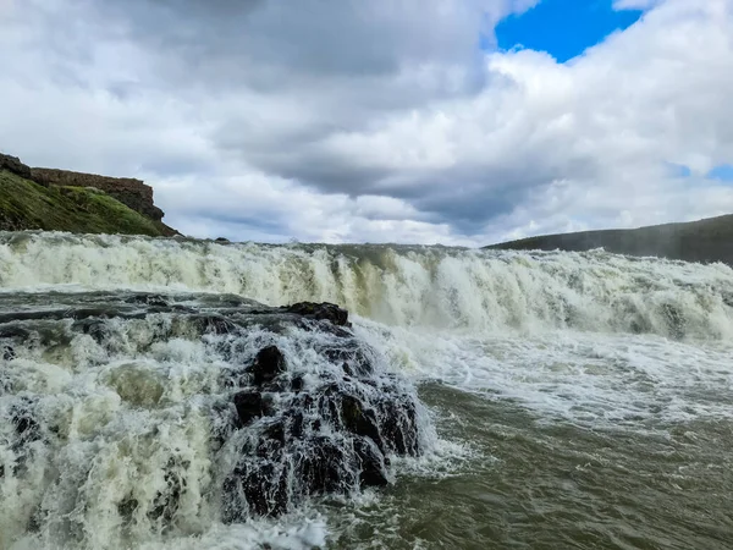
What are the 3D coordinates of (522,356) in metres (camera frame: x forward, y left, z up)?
(15.00, -4.70, -2.45)

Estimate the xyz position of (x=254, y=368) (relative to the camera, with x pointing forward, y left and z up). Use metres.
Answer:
(7.35, 1.65, -1.38)

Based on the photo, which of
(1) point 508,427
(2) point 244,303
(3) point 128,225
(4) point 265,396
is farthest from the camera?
(3) point 128,225

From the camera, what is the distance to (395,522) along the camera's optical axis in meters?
5.36

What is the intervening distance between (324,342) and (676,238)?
5164 cm

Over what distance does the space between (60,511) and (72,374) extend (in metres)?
2.15

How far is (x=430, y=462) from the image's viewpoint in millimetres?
6902

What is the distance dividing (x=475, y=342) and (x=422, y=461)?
10.6 m

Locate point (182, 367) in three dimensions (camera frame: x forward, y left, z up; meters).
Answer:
(7.04, 2.60, -1.31)

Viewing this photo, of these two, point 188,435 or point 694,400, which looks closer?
point 188,435

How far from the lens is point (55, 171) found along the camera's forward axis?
230 feet

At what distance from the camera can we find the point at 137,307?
9867 mm

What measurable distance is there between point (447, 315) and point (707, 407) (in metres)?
11.3

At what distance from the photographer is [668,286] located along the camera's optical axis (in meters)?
23.0

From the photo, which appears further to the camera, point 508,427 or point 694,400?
point 694,400

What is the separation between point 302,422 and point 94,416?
8.11 feet

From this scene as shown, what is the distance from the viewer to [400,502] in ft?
19.1

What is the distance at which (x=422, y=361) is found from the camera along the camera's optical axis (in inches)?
529

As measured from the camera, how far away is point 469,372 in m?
12.6

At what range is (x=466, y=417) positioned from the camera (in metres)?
8.98

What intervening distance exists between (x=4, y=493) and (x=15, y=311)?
5284 millimetres

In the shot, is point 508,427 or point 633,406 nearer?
point 508,427

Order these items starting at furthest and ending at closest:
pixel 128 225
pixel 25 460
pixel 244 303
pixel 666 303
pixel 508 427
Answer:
pixel 128 225 → pixel 666 303 → pixel 244 303 → pixel 508 427 → pixel 25 460
